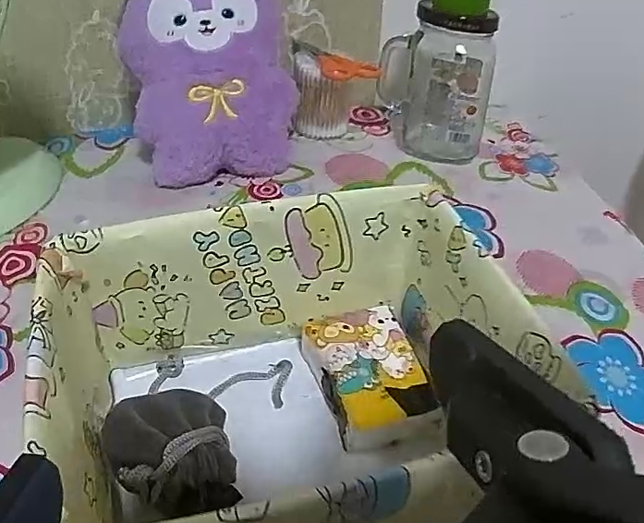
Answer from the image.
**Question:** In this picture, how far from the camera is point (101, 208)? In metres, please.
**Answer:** Approximately 0.432 m.

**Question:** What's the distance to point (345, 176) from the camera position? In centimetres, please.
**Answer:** That's 48.0 cm.

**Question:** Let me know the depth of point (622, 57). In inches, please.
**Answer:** Approximately 25.4 in.

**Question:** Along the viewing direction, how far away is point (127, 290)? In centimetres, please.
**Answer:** I'd say 25.9 cm.

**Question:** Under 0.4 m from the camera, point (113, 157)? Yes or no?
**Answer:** No

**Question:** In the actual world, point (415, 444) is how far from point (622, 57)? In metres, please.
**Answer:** They're about 0.631 m apart.

